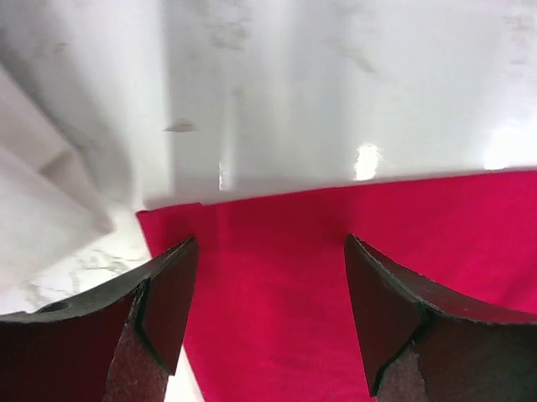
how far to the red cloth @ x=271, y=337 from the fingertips Approx. 6.6 centimetres.
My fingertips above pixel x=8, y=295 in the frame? Yes.
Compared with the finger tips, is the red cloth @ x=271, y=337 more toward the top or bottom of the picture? Bottom.
